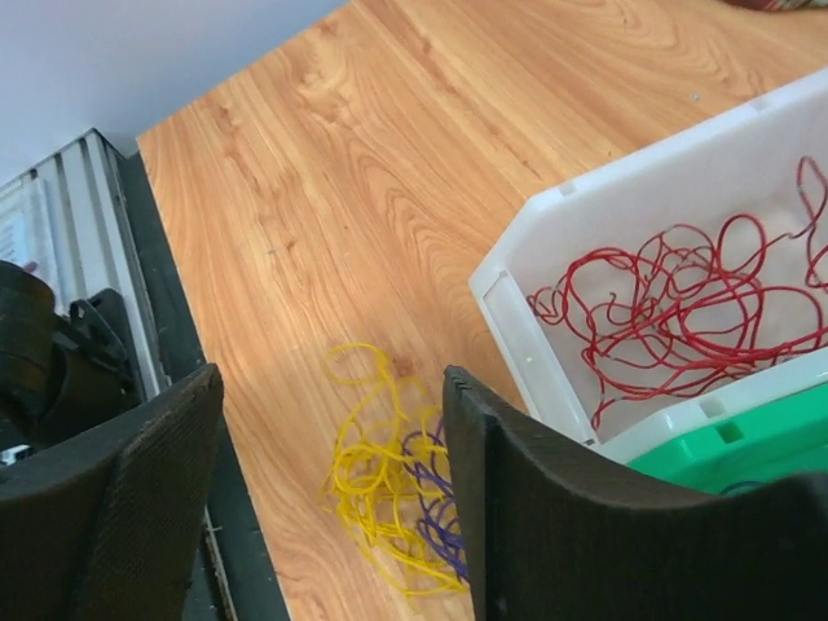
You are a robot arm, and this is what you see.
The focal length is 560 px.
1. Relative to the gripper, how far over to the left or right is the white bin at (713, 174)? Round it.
right: 17 cm
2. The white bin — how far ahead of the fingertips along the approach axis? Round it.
13 cm
